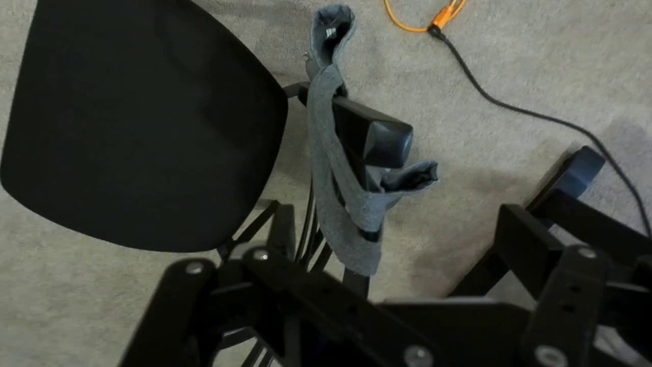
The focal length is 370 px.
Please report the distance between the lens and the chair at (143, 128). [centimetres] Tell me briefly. Approximately 61.3 centimeters.
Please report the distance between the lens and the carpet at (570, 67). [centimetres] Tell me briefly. Approximately 101.1 centimeters.
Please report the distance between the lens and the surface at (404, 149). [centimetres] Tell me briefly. Approximately 19.9 centimeters.
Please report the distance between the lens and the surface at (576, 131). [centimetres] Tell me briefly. Approximately 105.7 centimeters.
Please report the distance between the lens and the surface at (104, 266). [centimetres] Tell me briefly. Approximately 123.9 centimeters.
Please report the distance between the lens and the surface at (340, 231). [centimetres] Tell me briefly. Approximately 24.8 centimeters.
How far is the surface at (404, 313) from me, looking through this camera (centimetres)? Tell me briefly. 9.2 centimeters.
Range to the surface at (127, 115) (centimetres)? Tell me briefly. 60.7 centimeters, roughly.
